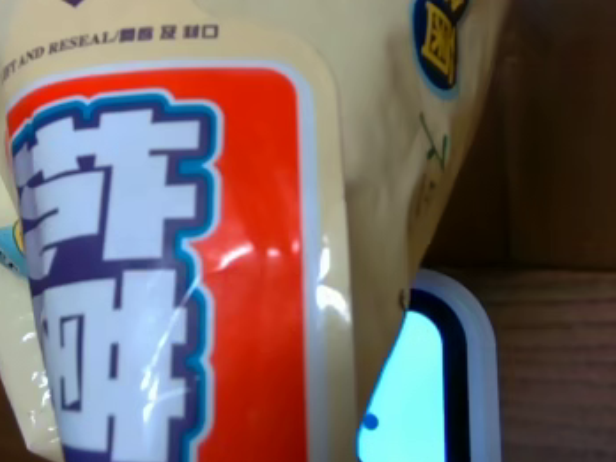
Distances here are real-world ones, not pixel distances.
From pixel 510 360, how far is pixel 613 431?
41 mm

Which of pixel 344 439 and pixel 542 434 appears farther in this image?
pixel 542 434

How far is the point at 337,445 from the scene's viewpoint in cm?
5.7

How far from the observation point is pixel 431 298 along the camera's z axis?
0.584 feet

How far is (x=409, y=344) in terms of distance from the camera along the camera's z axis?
176 millimetres

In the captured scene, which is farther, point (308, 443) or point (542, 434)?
point (542, 434)

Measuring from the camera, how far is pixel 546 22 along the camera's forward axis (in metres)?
0.174

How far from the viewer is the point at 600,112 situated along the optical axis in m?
0.198

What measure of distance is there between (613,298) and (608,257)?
0.017 metres

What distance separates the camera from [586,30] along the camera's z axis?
175 millimetres

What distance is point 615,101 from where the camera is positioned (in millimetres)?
194

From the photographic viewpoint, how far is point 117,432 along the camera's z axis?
5.4 cm

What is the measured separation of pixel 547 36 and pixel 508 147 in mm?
49

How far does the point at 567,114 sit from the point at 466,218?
0.065m

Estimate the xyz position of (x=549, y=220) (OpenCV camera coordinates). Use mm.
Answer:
(95, -5, 245)

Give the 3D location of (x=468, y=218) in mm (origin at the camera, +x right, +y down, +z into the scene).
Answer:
(66, -6, 254)

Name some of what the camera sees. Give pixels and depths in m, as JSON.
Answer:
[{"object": "white scanner", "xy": [431, 404], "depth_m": 0.170}]
